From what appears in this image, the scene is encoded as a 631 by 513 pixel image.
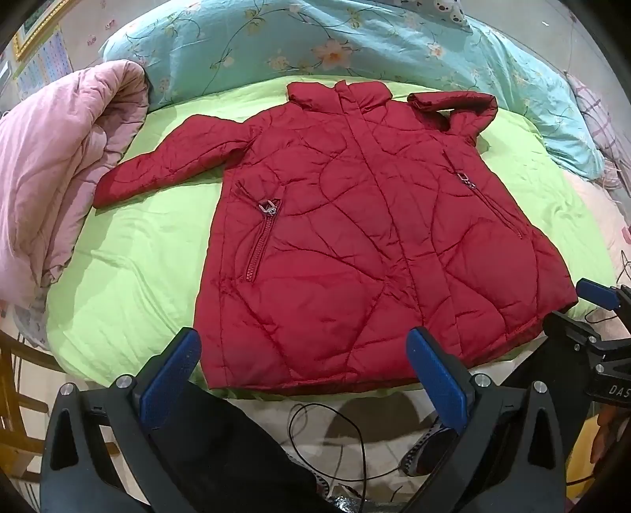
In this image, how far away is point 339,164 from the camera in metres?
0.388

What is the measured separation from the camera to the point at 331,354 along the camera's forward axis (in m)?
0.233

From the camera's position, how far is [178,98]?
56.3cm

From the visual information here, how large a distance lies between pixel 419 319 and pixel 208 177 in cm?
43.2

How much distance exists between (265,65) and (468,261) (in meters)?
0.685

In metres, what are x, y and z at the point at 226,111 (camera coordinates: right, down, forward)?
(-0.212, -0.399, 0.549)

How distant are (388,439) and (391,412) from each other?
0.269 ft

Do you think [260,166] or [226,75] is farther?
[226,75]

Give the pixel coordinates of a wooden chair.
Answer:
(15, 410)

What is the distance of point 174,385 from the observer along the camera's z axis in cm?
8.1

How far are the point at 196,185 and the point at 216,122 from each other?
0.137m

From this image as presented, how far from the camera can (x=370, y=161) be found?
39.2 centimetres

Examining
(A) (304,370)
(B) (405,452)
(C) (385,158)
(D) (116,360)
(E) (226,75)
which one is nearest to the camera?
(A) (304,370)

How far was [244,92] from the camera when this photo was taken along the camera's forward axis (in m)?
0.564

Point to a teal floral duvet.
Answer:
[354, 44]

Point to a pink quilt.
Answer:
[59, 173]

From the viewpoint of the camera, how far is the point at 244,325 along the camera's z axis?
0.815ft

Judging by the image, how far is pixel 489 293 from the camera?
0.219 metres

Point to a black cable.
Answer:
(327, 442)

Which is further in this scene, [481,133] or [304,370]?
[481,133]

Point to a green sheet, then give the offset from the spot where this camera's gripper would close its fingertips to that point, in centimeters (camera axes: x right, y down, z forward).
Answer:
(150,252), offset (-26.9, -4.4, 23.3)

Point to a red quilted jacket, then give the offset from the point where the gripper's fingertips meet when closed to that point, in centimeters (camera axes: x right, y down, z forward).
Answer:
[347,221], offset (6.0, -8.5, 19.7)

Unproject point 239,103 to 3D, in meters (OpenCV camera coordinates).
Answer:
(-0.180, -0.429, 0.560)
